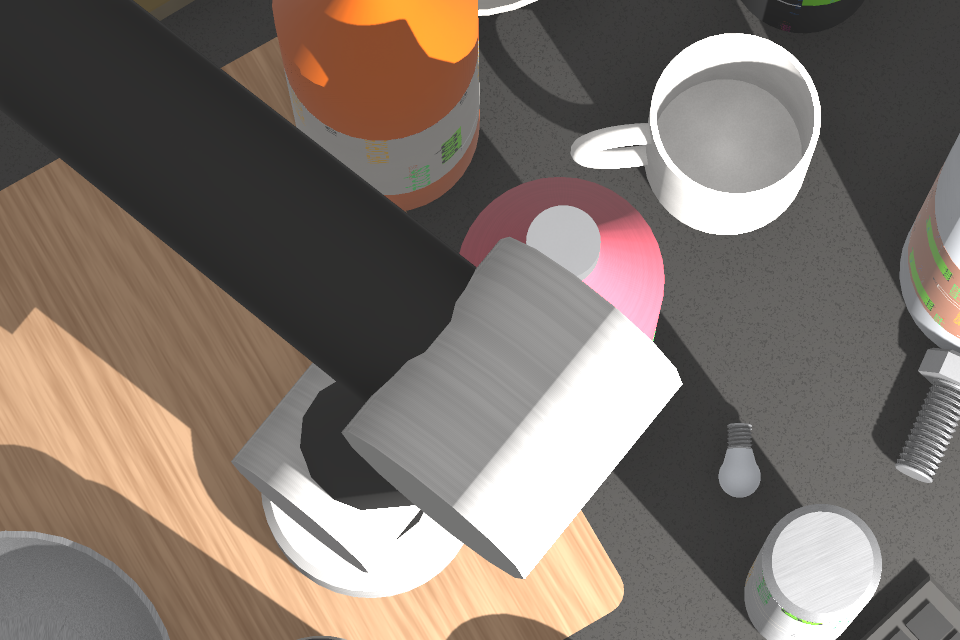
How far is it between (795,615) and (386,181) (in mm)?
284

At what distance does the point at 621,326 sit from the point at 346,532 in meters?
0.44

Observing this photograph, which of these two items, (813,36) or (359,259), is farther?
(813,36)

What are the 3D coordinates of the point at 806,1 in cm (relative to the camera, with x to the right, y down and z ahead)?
(15.3, -15.0, 187.9)

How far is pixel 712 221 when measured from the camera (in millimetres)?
1898

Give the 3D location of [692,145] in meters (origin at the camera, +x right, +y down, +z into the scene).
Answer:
(0.102, -0.084, 1.930)

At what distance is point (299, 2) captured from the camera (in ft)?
5.52

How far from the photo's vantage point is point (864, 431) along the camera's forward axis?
6.261 ft

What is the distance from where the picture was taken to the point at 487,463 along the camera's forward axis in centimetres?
128.3

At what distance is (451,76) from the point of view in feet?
5.64

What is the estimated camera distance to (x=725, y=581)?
1.90 meters

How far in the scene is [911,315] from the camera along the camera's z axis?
1.92 metres

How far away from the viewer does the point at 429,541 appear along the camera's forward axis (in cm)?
186.4

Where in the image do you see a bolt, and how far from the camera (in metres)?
[933, 416], 1.886 metres

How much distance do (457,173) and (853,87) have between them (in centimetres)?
19.8

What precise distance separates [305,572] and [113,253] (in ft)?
0.61

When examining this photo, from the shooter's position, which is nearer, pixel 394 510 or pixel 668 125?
pixel 394 510

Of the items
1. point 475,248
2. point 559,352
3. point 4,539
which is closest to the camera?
point 559,352

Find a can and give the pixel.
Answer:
(813, 574)
